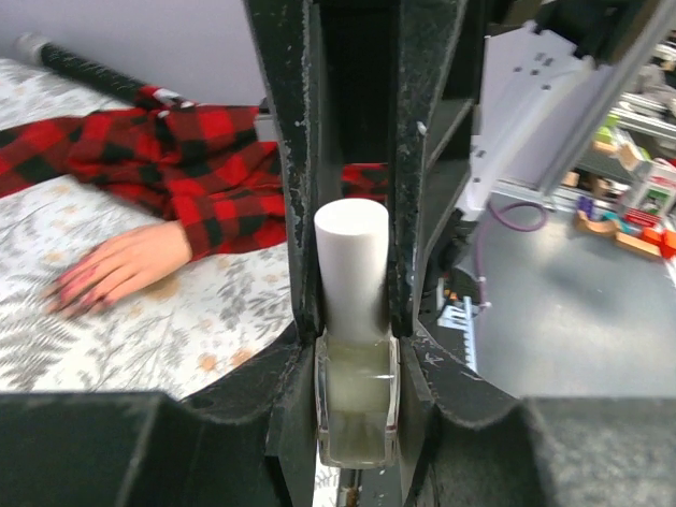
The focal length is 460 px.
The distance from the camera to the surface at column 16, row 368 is 45.0 centimetres.
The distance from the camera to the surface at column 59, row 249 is 55.0 centimetres.
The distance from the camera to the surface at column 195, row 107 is 62.9 centimetres.
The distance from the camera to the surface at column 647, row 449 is 3.0 centimetres.
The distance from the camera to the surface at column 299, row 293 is 10.6 centimetres.
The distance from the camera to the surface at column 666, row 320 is 67.8 centimetres.
